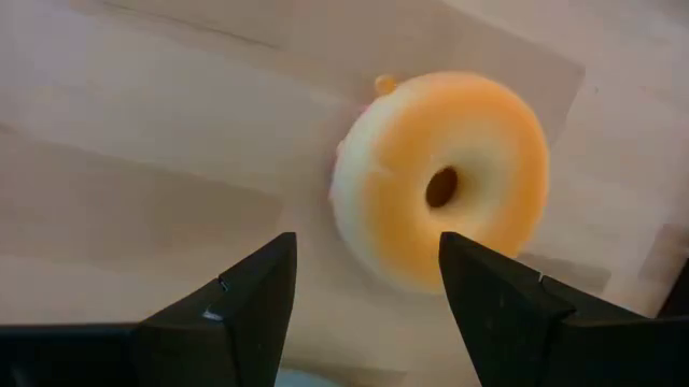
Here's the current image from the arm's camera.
<question>The pink-orange iced donut near (441, 183) — depth? I need it in cm. Tell me briefly.</question>
<answer>Measured from the camera, the pink-orange iced donut near (441, 183) is 15.0 cm away.</answer>
<question>does the gripper need to shift left to line up with the pink-orange iced donut near (441, 183)</question>
<answer>No</answer>
